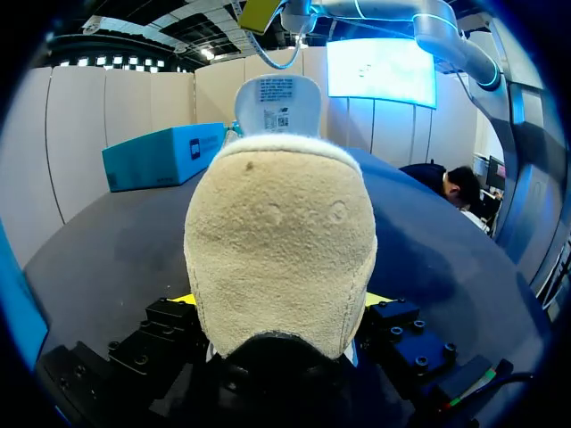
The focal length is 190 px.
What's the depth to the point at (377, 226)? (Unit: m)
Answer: 0.24 meters
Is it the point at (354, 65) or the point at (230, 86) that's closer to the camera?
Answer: the point at (354, 65)
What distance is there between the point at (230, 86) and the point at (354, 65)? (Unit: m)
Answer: 1.60 meters
